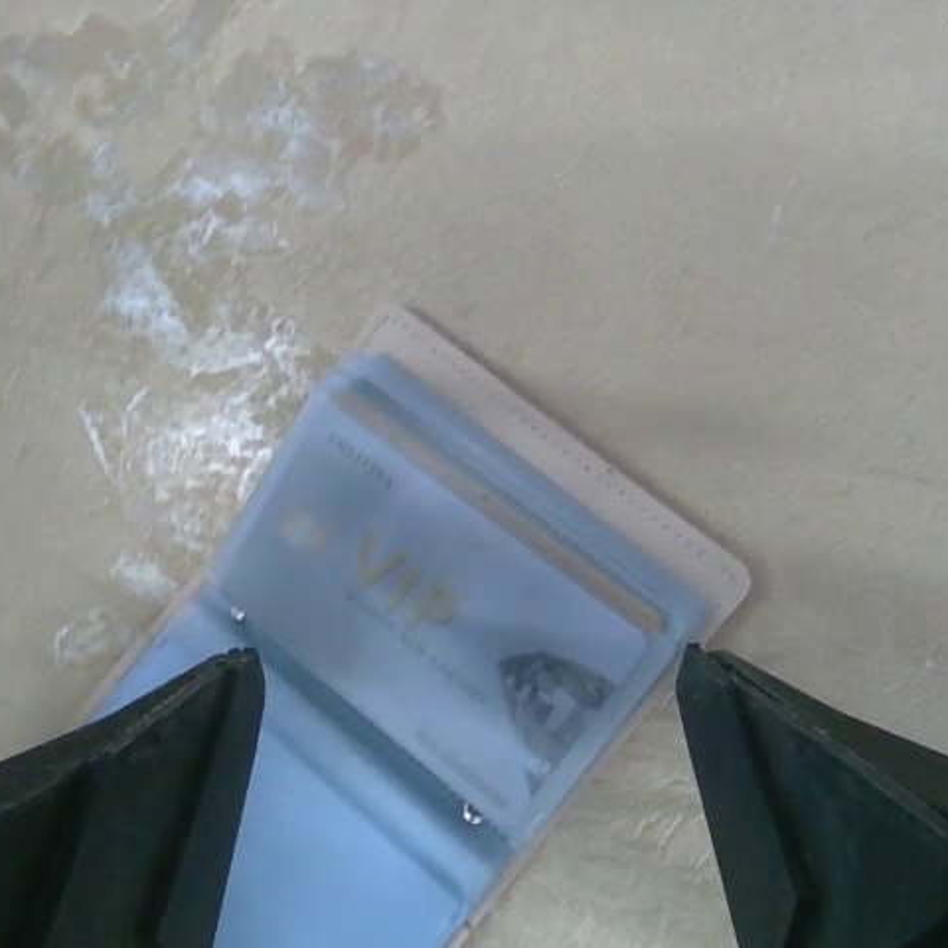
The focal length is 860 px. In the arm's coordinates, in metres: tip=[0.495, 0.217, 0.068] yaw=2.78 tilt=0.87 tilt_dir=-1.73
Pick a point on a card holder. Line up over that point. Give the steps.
Card holder: pixel (658, 563)
Spot straight below the gripper: (522, 666)
Offset right in the image ≈ 0.031 m
Offset up in the image ≈ 0.022 m
Image right, in the arm's axes = (cos(yaw), sin(yaw)) = (cos(2.78), sin(2.78)) = (-0.935, 0.354)
Image up, in the arm's axes = (-sin(yaw), cos(yaw)) = (-0.354, -0.935)
Move = offset right · image right + offset up · image up = 0.031 · (-0.935, 0.354) + 0.022 · (-0.354, -0.935) = (-0.037, -0.010) m
Goal = tip + move = (0.495, 0.217) + (-0.037, -0.010) = (0.458, 0.207) m
Distance to move = √((-0.037)² + (-0.010)²) = 0.038 m
Lined up to begin with (within 0.02 m)? 0.038 ≥ 0.02, so no
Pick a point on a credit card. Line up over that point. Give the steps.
Credit card: pixel (421, 603)
Spot straight below the gripper: (522, 666)
Offset right in the image ≈ -0.023 m
Offset up in the image ≈ 0.015 m
Image right, in the arm's axes = (cos(yaw), sin(yaw)) = (cos(2.78), sin(2.78)) = (-0.935, 0.354)
Image up, in the arm's axes = (-sin(yaw), cos(yaw)) = (-0.354, -0.935)
Move = offset right · image right + offset up · image up = -0.023 · (-0.935, 0.354) + 0.015 · (-0.354, -0.935) = (0.016, -0.022) m
Goal = tip + move = (0.495, 0.217) + (0.016, -0.022) = (0.511, 0.195) m
Distance to move = √(0.016² + (-0.022)²) = 0.027 m
Lined up to begin with (within 0.02 m)? 0.027 ≥ 0.02, so no
